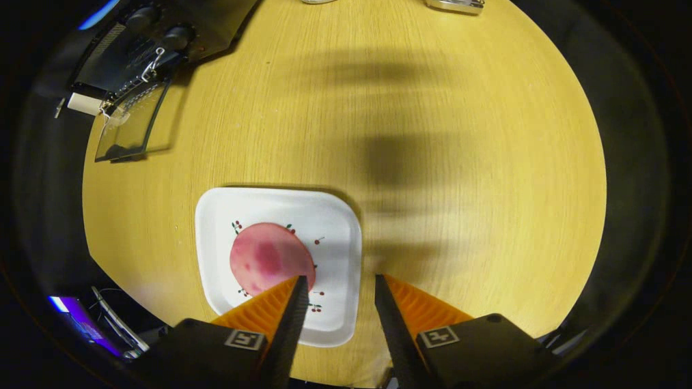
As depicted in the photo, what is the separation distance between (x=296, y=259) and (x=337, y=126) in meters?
0.13

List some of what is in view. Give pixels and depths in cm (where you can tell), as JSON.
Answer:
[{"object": "white square plate", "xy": [337, 240], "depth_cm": 17.4}, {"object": "black toaster oven", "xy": [187, 22]}]

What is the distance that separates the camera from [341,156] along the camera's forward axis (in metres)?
0.17

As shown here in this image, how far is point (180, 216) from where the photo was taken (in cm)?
21.3

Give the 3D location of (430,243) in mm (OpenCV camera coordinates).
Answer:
(65, 44, 161)

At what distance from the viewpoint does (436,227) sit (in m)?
0.16

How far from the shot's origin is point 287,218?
0.18 m

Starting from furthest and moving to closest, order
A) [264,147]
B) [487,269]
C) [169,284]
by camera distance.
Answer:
1. [169,284]
2. [264,147]
3. [487,269]

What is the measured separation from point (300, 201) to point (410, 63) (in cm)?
17.0

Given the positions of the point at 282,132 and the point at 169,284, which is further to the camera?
the point at 169,284

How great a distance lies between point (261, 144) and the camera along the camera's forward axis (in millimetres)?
189

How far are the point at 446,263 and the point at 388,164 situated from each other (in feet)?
0.33

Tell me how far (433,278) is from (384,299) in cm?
6.7

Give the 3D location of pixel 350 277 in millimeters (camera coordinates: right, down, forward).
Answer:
(3, 78, 171)

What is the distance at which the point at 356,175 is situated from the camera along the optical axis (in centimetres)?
17.2

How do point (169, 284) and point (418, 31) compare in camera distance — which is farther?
point (169, 284)

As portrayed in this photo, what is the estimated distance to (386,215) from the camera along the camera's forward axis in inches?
6.61

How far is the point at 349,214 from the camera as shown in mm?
165
